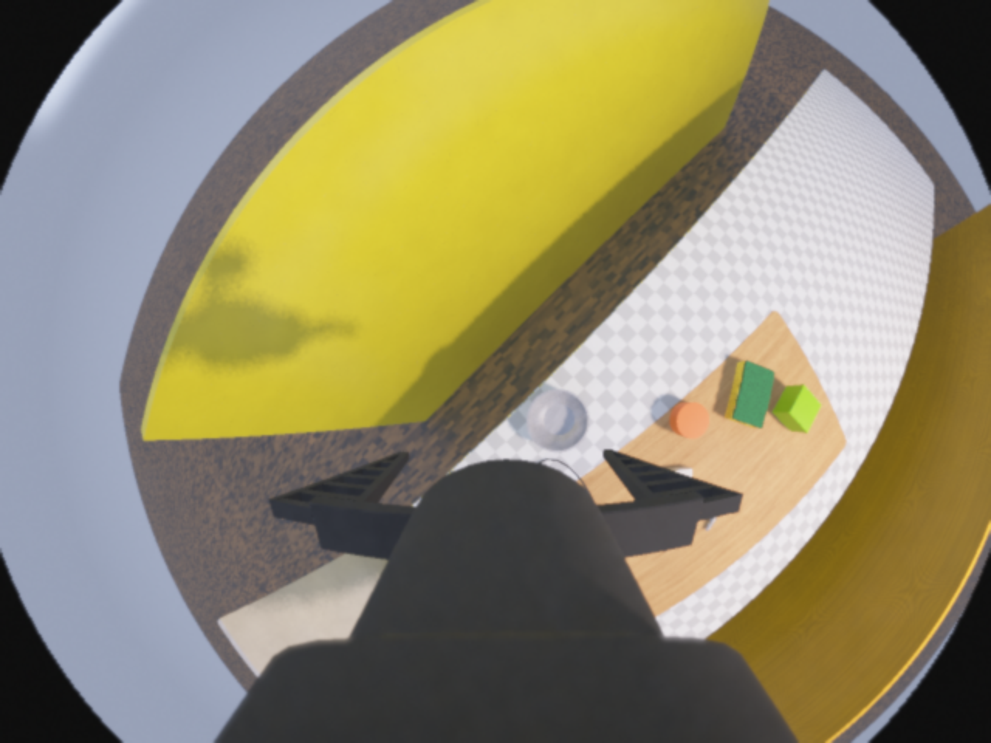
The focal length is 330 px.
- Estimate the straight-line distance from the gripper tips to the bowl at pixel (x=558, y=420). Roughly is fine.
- 328 mm
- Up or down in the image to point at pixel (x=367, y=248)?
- up
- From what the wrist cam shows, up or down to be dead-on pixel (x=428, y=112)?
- up
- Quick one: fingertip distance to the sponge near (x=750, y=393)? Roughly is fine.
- 427 mm
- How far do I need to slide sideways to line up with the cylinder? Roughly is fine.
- 256 mm right
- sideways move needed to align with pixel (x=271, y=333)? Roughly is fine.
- 315 mm left
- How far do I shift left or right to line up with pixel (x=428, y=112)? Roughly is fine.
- 86 mm left
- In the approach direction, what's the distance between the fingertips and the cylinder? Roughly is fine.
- 240 mm
